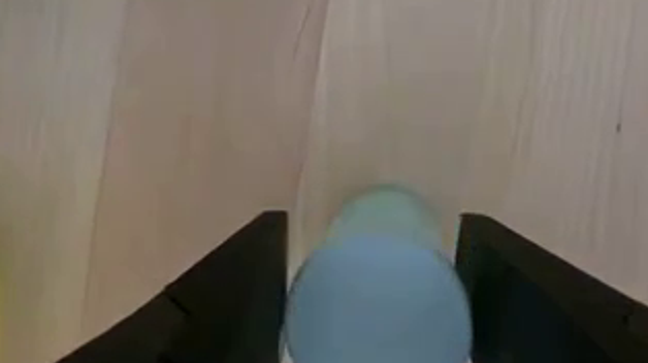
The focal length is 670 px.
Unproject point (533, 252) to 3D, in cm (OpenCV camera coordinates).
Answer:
(2.7, 0.9, 8.9)

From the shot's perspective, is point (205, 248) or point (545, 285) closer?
point (545, 285)

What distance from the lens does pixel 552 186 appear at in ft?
0.494

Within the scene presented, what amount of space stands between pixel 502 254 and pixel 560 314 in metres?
0.017

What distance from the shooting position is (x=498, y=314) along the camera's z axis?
0.290 ft

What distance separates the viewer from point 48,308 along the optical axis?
0.163 metres

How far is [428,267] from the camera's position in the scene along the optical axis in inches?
3.83

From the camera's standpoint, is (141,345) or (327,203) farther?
(327,203)

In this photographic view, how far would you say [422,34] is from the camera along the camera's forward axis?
5.91 inches

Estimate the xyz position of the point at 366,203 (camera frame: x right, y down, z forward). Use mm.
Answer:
(9, 4, 142)

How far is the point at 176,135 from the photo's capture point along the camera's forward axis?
157 mm

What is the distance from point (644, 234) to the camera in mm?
150

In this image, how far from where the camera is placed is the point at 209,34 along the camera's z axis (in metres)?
0.154

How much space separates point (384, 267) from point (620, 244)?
0.078 m

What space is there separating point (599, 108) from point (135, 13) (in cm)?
10.9

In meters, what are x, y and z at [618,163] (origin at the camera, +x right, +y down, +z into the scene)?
(0.065, -0.004, 0.149)

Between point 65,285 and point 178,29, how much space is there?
0.067 m

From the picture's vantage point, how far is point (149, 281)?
0.160 metres

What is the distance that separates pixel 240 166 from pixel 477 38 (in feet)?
0.202

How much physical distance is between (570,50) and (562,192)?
32 millimetres

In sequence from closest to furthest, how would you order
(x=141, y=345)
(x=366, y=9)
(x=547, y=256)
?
(x=141, y=345) → (x=547, y=256) → (x=366, y=9)

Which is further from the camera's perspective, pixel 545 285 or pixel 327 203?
pixel 327 203

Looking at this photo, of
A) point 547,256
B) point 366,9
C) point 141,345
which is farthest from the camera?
point 366,9
